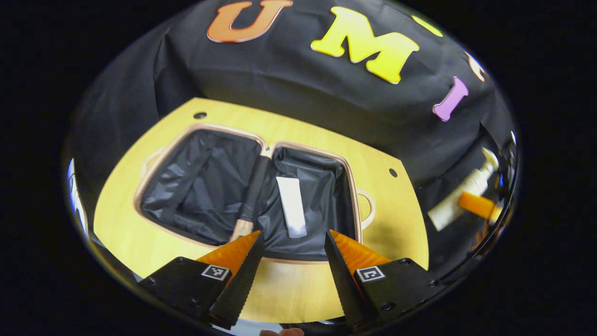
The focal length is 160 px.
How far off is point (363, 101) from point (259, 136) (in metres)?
0.41

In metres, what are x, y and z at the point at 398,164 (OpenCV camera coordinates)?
(0.522, -0.024, 0.661)

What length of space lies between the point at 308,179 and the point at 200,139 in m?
0.31

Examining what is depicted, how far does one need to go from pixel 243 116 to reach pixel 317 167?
34.4 centimetres

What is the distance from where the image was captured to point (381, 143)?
622mm

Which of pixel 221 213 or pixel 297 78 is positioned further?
pixel 297 78

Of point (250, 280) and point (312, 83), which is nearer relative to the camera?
point (250, 280)

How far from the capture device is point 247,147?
1.143ft

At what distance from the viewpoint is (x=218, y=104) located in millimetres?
509

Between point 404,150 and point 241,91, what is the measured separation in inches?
31.59

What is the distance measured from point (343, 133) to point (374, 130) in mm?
139

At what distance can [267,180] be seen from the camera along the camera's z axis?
0.32 m

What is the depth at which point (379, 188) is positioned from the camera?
485 millimetres

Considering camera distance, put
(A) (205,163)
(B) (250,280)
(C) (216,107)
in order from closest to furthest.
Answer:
(B) (250,280), (A) (205,163), (C) (216,107)

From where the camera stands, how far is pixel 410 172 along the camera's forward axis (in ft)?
2.41

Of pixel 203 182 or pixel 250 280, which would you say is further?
pixel 203 182

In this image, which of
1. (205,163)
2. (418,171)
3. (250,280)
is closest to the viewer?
(250,280)

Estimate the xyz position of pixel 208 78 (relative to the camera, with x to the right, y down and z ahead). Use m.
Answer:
(-0.359, -0.409, 0.419)

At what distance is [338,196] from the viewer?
0.38 meters

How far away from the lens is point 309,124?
600 millimetres

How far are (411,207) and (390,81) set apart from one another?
57.1 cm

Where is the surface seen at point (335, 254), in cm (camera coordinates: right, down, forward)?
(2.8, 7.5, 9.5)

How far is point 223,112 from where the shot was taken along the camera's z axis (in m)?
0.49
